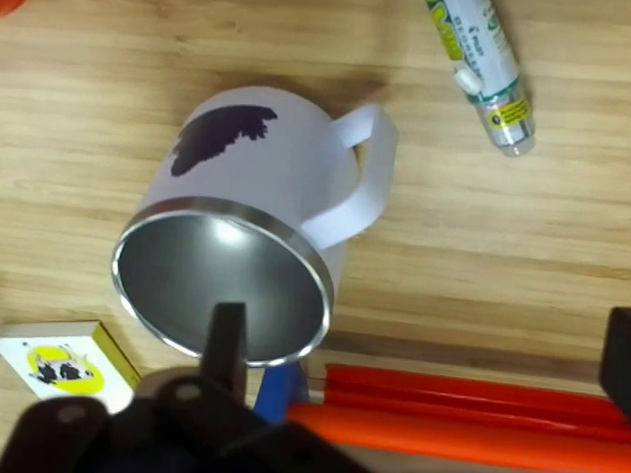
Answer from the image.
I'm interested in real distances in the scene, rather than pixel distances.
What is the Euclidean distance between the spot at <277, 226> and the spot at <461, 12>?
0.105 metres
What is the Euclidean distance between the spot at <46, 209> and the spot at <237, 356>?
0.305 metres
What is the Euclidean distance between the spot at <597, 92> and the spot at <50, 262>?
0.336 metres
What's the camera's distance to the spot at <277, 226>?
0.238 metres
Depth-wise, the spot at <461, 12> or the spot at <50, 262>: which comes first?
the spot at <461, 12>
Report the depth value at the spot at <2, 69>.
0.329 metres
